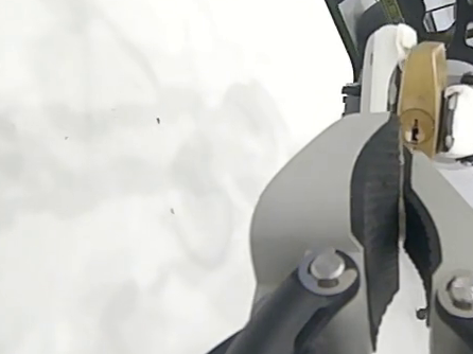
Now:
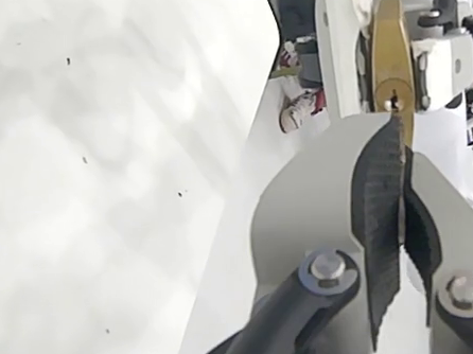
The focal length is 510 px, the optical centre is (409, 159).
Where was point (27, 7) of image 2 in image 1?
[120, 75]
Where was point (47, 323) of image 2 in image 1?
out of view
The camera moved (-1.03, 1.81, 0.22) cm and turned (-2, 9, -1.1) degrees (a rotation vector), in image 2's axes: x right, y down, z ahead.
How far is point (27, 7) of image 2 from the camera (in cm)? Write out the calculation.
Match in image 1: (120, 75)
Lens distortion: too large to triangulate
Depth ≈ 27.0 cm
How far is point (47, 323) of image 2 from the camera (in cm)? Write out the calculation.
Match in image 1: out of view, so can't triangulate
Depth ≈ 24.5 cm
